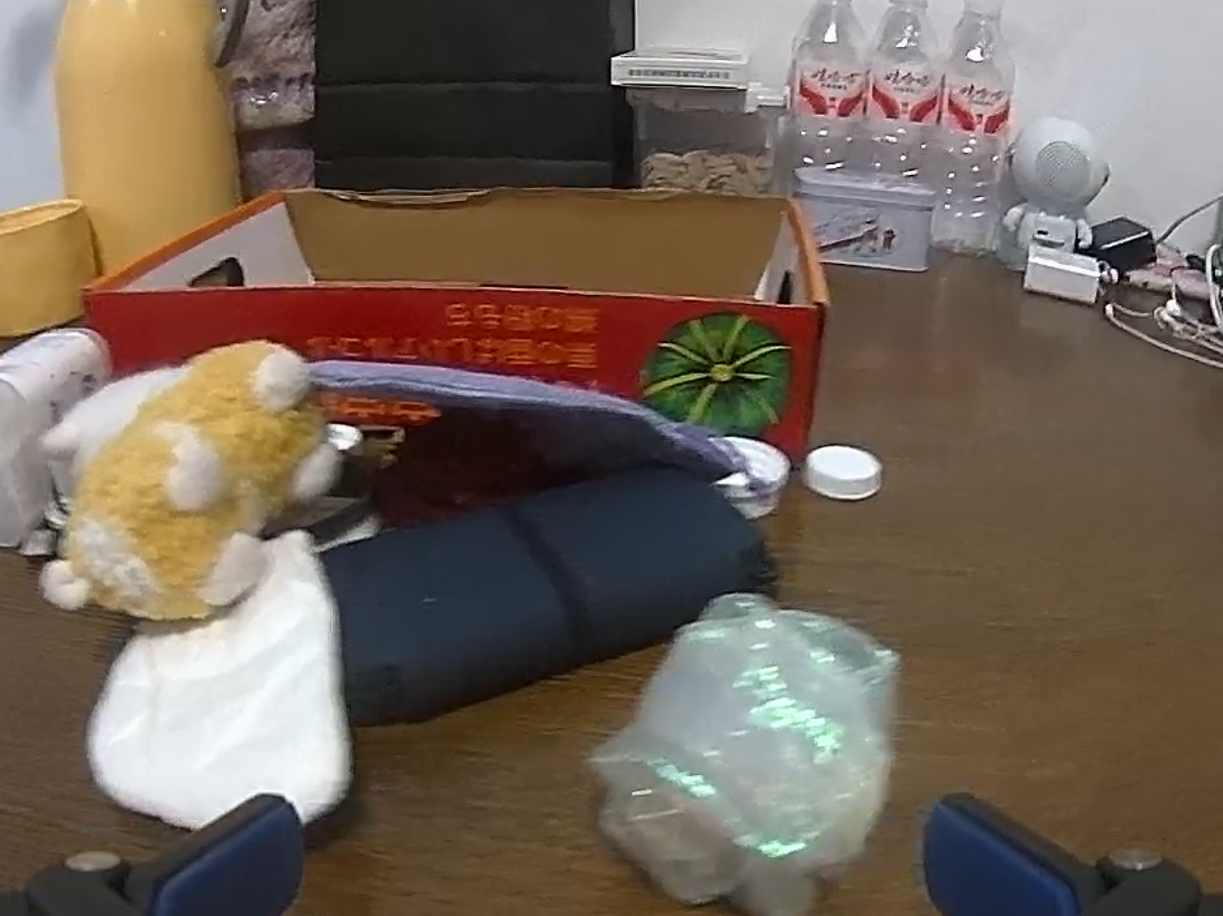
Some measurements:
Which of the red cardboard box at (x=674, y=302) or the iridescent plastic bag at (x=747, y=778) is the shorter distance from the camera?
the iridescent plastic bag
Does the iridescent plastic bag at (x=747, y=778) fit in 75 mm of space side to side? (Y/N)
Y
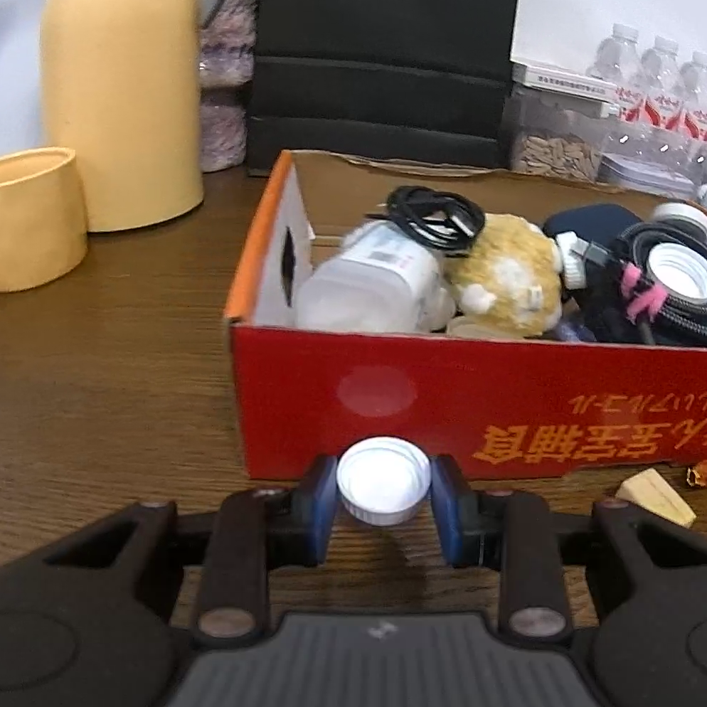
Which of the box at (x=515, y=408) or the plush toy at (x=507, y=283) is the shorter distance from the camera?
the box
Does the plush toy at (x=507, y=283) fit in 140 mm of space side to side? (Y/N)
Y
